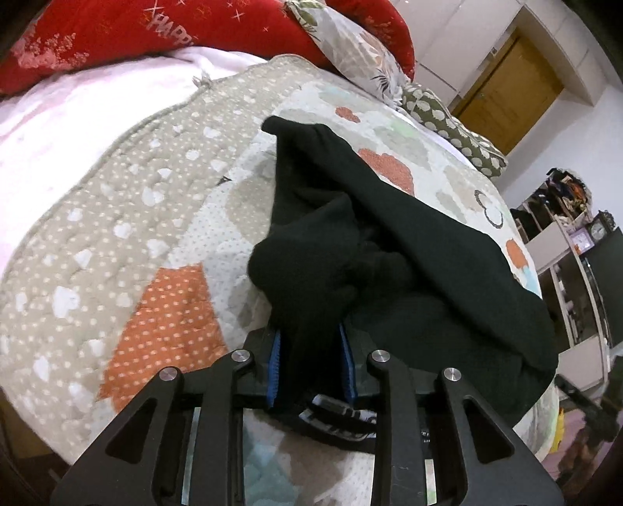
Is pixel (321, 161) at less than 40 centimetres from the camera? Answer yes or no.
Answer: yes
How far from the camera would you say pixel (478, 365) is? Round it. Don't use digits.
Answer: fourteen centimetres
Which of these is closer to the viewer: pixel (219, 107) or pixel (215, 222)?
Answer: pixel (215, 222)
